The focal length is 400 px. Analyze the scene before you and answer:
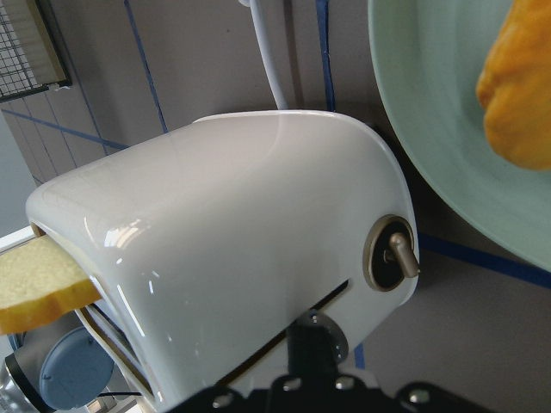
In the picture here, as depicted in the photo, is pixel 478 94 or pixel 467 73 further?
pixel 467 73

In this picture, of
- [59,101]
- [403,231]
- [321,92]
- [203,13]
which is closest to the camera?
[403,231]

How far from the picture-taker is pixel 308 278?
173mm

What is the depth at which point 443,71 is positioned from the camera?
0.177 m

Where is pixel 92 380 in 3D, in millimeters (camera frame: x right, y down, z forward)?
(-298, 281, 628)

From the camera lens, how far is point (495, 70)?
0.133 metres

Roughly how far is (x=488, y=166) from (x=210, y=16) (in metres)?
0.223

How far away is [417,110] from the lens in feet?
0.601

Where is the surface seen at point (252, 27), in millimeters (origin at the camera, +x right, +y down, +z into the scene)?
(-19, -118, 266)

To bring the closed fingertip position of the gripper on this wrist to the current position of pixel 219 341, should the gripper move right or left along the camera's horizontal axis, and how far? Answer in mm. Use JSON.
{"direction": "left", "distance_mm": 34}

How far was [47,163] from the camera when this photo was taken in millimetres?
1081

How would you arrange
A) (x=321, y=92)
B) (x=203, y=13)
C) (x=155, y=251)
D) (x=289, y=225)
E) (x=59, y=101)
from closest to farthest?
(x=155, y=251) < (x=289, y=225) < (x=321, y=92) < (x=203, y=13) < (x=59, y=101)

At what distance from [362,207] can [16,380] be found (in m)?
0.627

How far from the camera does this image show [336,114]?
0.728 feet

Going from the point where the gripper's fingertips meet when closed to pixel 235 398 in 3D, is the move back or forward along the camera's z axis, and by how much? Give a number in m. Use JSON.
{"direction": "back", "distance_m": 0.055}

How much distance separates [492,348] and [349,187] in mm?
137

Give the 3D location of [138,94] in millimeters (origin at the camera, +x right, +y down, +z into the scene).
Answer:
(-161, -124, 449)

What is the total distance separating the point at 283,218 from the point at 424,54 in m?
0.096

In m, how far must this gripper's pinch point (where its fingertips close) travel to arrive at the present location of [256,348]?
0.020

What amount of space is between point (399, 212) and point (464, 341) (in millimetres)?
103

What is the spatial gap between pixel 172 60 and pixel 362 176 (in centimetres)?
24.7

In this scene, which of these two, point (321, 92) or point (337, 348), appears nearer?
point (337, 348)

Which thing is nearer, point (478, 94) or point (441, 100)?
point (478, 94)

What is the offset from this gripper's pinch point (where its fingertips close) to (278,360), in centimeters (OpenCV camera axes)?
(-1.2, 0.6, 0.8)

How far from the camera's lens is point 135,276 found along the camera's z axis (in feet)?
0.481

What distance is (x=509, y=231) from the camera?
172mm

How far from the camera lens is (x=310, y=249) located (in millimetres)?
174
